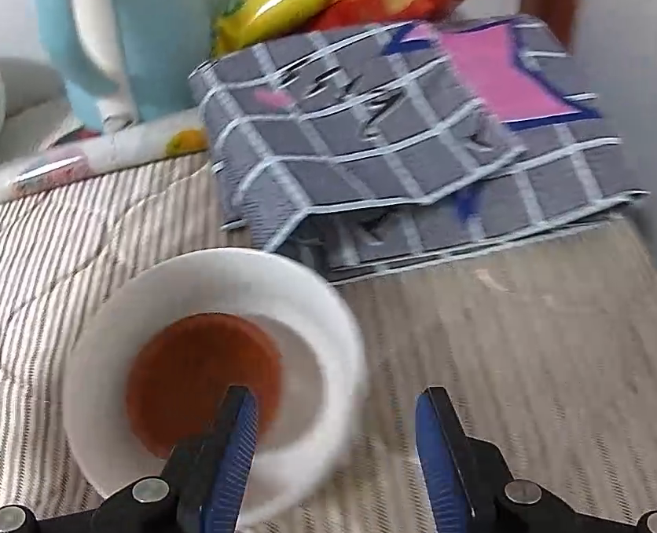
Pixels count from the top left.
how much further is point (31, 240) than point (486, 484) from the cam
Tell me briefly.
Measured from the camera, point (31, 240) sits behind point (486, 484) by 9.8 inches.
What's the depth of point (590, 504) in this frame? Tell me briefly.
The camera is separated from point (590, 504) by 7.0 inches.
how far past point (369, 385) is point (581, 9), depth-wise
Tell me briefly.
The range offset of point (581, 9) beyond point (369, 385) is 7.9 inches.
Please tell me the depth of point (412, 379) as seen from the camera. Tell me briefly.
The range from the camera to point (412, 379) is 9.1 inches.
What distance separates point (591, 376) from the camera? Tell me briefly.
Point (591, 376) has a depth from the camera of 8.7 inches.
